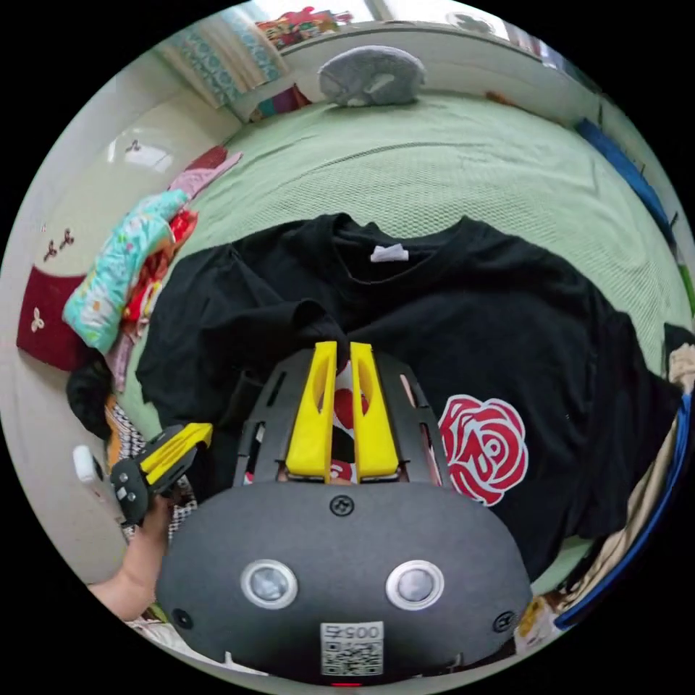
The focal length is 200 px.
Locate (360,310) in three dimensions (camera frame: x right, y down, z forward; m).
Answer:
(0.015, -0.039, 0.189)

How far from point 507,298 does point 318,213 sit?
0.256m

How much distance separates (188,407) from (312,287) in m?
0.242

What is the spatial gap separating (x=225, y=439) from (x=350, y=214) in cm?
33.3

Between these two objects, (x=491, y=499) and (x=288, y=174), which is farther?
(x=288, y=174)

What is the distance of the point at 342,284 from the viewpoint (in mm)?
201

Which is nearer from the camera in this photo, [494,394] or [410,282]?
[494,394]

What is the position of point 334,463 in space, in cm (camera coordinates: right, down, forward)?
(-0.9, 10.6, 17.6)

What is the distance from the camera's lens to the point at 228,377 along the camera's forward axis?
22.4 centimetres

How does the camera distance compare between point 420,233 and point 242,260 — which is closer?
point 420,233

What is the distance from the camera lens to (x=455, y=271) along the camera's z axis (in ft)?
0.537

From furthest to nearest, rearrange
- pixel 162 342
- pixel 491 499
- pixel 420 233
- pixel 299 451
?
pixel 162 342
pixel 420 233
pixel 491 499
pixel 299 451

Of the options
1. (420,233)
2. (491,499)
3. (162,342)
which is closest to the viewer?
(491,499)

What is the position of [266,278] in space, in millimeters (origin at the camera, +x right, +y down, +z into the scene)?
(-99, -94, 239)

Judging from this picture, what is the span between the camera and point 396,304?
18.0cm

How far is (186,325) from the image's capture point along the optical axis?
262mm

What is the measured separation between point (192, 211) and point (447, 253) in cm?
78.7

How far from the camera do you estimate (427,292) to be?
17.4 centimetres

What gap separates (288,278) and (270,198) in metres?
0.223

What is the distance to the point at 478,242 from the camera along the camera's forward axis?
15.5 centimetres

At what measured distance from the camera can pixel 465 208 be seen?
181 millimetres

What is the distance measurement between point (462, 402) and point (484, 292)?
0.103 meters

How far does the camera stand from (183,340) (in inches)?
10.16
